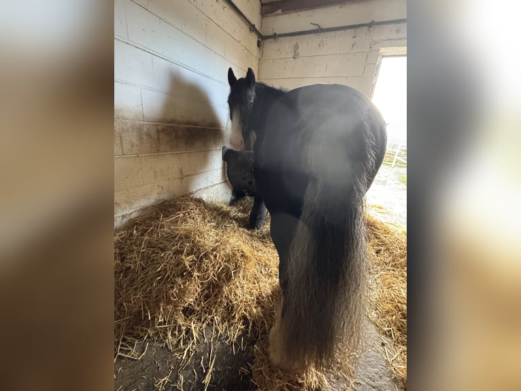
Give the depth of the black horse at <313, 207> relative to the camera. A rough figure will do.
47 inches.
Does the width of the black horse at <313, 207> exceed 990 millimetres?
No.
